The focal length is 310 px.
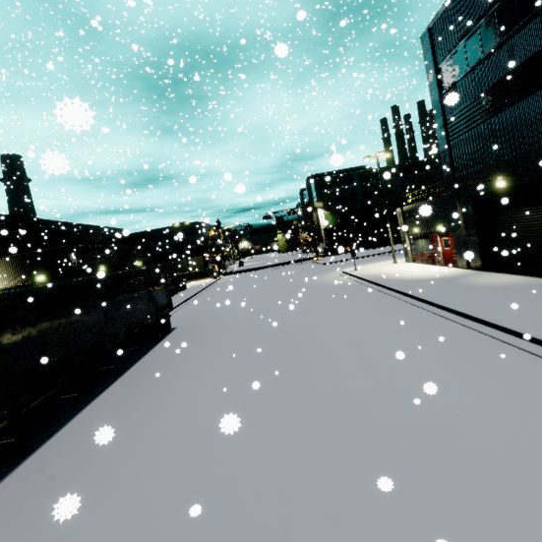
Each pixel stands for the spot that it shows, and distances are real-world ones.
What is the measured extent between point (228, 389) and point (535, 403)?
7.19m

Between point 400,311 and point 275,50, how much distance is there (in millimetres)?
13035

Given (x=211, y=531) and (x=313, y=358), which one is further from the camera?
(x=313, y=358)

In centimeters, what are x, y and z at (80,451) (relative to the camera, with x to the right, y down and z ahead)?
(-442, 415, 766)

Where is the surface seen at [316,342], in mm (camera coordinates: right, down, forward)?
(1719, 2667, 11965)

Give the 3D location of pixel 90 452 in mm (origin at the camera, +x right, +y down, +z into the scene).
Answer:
(-4099, 4108, 7490)

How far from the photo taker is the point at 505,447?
5.18 metres

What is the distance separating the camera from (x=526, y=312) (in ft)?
33.4

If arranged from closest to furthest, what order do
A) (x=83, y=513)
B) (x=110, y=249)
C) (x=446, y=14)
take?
(x=83, y=513), (x=446, y=14), (x=110, y=249)

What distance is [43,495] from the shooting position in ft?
20.8

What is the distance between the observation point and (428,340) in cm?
1009

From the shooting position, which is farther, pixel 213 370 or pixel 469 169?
pixel 469 169

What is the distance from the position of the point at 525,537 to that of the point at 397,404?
10.5ft

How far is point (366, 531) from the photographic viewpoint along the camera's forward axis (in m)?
4.26

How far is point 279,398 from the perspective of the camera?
823cm

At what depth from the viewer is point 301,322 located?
15.4m

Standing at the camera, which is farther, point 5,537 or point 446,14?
point 446,14

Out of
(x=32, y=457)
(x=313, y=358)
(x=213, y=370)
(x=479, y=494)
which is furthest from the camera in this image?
(x=213, y=370)

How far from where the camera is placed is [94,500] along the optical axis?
5903mm

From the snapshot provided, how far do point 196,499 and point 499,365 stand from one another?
24.1 feet

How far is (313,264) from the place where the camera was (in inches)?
1880

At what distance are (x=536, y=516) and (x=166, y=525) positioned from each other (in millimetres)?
5022

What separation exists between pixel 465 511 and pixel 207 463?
4305 millimetres
